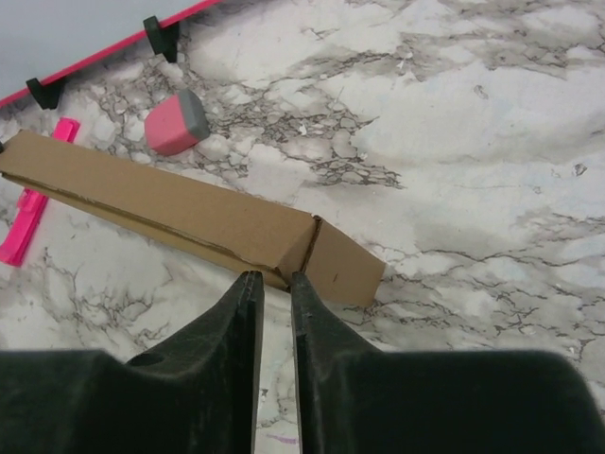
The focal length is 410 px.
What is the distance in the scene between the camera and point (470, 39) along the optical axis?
29.1 cm

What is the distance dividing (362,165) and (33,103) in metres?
0.395

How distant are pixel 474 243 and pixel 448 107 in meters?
0.097

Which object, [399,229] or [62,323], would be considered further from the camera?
[62,323]

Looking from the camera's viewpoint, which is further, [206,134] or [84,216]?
[84,216]

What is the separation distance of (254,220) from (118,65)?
0.346 m

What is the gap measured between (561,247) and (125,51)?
426mm

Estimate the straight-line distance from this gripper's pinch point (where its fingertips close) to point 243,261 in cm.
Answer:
2.2

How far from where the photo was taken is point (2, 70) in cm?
41.4

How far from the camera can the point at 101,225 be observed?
371mm

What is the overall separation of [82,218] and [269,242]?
296 mm

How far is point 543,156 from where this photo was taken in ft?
0.837

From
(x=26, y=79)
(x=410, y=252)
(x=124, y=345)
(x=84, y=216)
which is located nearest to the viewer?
(x=410, y=252)

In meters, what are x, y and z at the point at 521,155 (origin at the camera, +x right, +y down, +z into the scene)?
(0.137, -0.045, 0.260)

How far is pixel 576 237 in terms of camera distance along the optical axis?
23.8 cm

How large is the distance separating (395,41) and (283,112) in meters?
0.100

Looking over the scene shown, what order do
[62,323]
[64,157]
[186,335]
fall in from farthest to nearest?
[62,323]
[64,157]
[186,335]

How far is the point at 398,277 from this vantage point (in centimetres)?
26.7

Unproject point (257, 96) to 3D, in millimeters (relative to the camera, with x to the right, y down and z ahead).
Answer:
(-38, -109, 344)

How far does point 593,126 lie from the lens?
250 mm

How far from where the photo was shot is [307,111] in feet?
1.060

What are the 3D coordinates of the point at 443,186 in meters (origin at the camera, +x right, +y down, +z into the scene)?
(0.092, -0.026, 0.271)

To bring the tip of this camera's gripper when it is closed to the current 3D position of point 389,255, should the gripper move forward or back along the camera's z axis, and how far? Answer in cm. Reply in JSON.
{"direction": "forward", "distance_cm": 12.4}

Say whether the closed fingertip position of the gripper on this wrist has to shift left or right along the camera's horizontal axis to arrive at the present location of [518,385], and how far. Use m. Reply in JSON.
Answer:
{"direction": "right", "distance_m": 0.026}

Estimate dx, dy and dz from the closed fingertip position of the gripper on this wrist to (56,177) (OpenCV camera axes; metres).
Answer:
(-0.115, -0.045, 0.054)

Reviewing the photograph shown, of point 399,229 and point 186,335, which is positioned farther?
point 399,229

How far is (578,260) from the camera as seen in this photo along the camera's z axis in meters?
0.235
